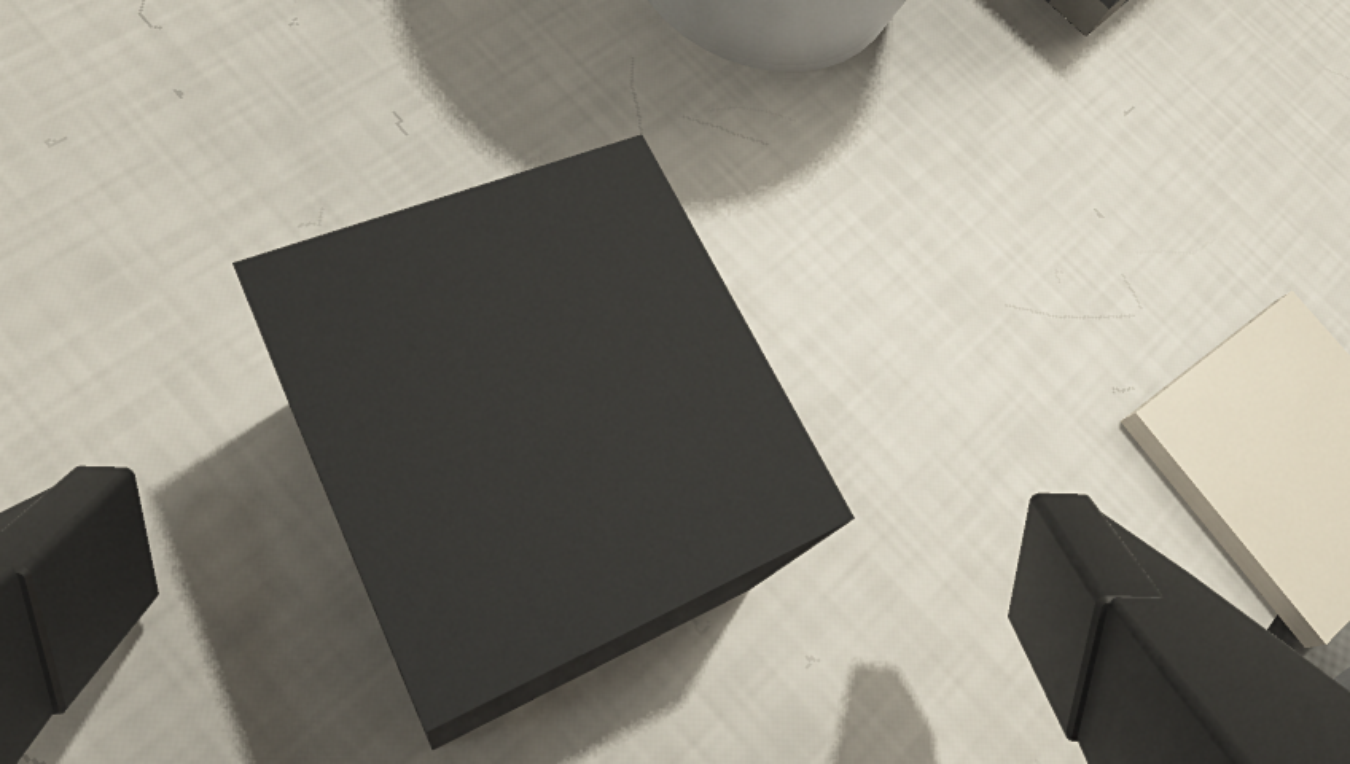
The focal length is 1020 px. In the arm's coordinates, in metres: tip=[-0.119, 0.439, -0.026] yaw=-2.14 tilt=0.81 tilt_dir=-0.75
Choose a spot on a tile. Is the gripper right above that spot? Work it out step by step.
Tile: pixel (1268, 459)
Spot straight below the gripper: (563, 583)
Offset right in the image ≈ 0.123 m
Offset up in the image ≈ 0.029 m
Image right, in the arm's axes = (cos(yaw), sin(yaw)) = (cos(-2.14), sin(-2.14)) = (-0.539, -0.842)
Image up, in the arm's axes = (-sin(yaw), cos(yaw)) = (0.842, -0.539)
Move = offset right × image right + offset up × image up = 0.123 × (-0.539, -0.842) + 0.029 × (0.842, -0.539) = (-0.042, -0.119) m
New position = tip + move = (-0.119, 0.439) + (-0.042, -0.119) = (-0.161, 0.320) m
Distance to move = √((-0.042)² + (-0.119)²) = 0.126 m
Lined up (within 0.02 m)? 0.126 ≥ 0.02, so no
